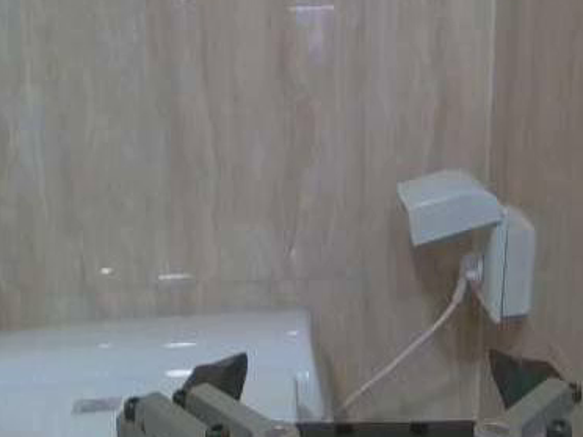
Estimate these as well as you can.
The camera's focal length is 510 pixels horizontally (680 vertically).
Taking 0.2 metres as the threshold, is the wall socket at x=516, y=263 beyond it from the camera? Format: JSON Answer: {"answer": true}
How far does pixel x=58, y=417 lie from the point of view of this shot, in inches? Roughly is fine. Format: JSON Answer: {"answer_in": 20}
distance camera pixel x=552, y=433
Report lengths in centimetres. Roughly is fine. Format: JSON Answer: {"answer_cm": 14}
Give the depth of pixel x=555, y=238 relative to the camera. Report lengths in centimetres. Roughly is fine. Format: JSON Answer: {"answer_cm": 55}
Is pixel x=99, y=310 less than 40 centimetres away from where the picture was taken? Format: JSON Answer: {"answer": false}
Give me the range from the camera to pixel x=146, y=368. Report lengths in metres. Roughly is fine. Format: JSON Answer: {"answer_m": 0.55}
